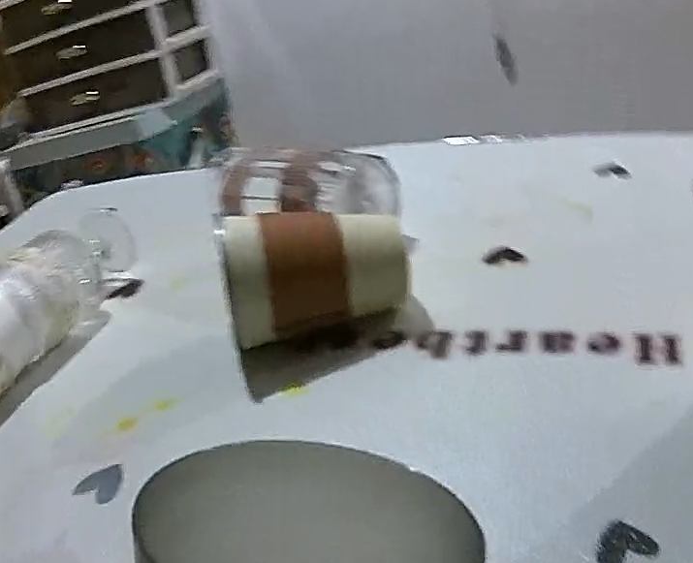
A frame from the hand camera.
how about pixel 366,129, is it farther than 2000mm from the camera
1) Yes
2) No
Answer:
2)
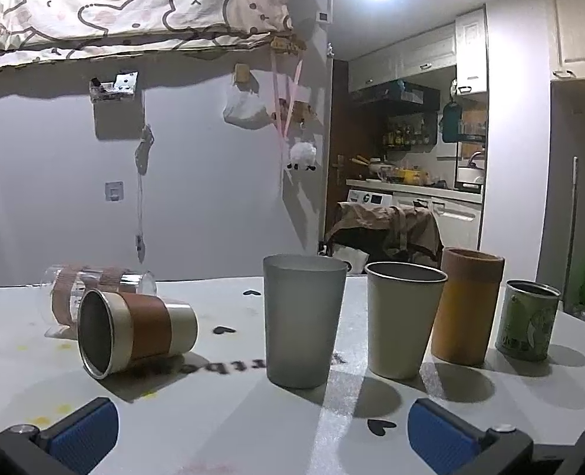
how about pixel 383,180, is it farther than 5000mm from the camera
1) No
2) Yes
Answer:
1)
